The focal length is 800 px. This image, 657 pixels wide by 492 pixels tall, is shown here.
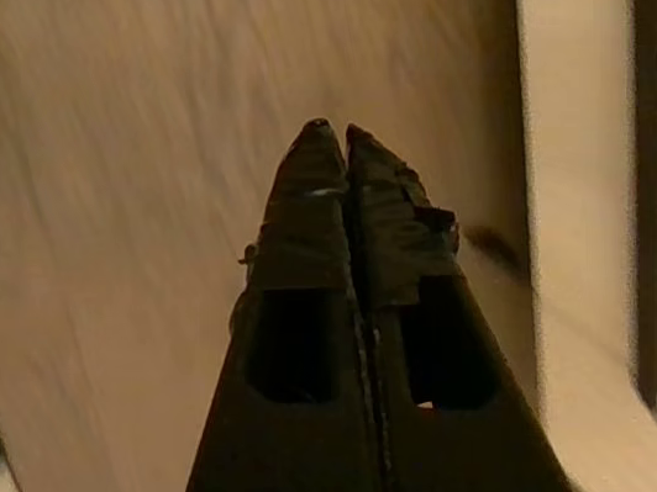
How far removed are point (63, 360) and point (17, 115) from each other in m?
0.208

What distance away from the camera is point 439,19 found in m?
0.650

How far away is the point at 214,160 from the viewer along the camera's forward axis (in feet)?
2.068

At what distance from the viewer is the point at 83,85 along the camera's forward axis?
0.576 m

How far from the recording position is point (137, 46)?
57.9 centimetres

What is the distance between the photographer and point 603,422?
1.809 ft

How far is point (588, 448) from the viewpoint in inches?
22.96

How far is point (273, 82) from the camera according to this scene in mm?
622

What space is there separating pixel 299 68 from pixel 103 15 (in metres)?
0.158

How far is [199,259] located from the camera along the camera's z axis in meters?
0.654

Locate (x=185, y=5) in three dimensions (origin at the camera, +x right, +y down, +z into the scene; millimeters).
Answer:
(-108, -181, 580)

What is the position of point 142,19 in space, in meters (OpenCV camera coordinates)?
(-0.139, -0.169, 0.573)

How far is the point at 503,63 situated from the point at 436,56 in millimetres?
64

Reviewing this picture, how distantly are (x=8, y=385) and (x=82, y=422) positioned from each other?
0.237 ft

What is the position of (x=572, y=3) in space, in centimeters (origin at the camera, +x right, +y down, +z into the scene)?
(14.0, -14.1, 46.1)

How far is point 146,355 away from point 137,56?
252 mm

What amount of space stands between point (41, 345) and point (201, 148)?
0.682 feet

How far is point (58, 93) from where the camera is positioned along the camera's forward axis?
0.571 meters
